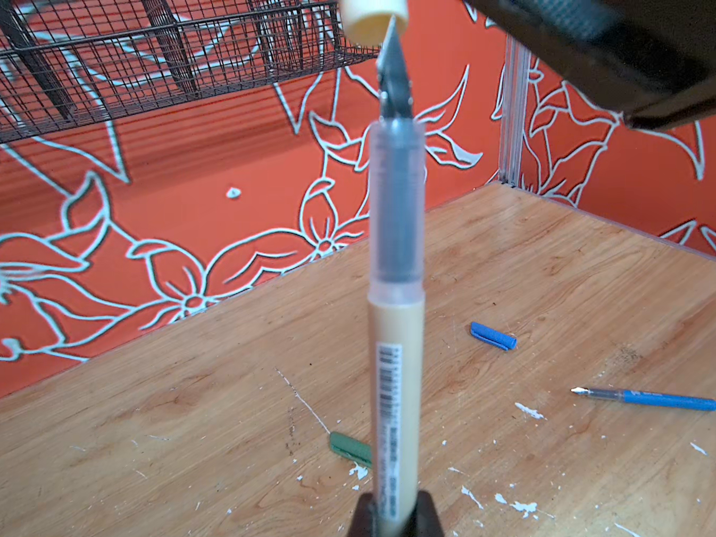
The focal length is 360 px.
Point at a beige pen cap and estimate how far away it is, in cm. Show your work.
Position in the image: (371, 25)
Edge pixels: (342, 23), (407, 23)
Size in the image = 407 - 342 = 65 px
Real size ≈ 1.2 cm
Depth = focal length × real size / size in the image = 360 × 1.2 / 65 = 6.6 cm
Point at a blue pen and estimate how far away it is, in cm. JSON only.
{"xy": [612, 395], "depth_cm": 35.6}
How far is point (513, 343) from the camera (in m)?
0.418
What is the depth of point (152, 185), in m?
0.482
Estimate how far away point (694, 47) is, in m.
0.063
